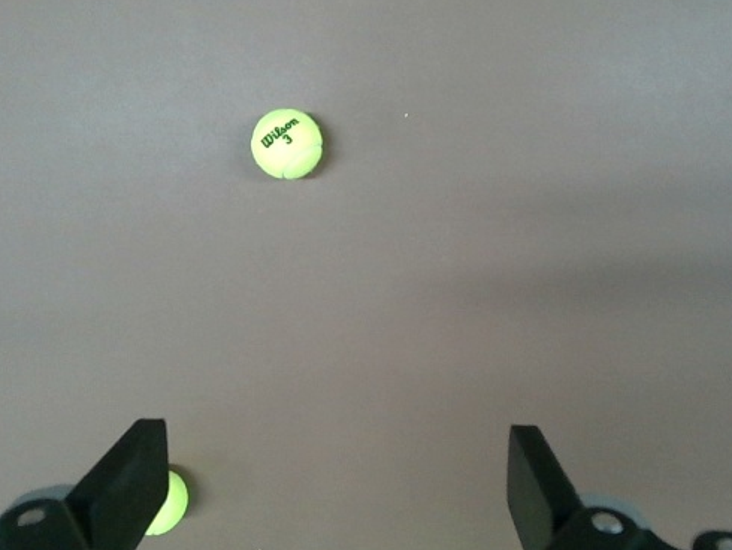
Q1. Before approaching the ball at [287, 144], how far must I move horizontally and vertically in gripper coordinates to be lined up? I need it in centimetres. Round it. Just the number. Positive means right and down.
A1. [-7, -12]

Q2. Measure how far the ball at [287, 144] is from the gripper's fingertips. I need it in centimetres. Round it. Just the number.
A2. 42

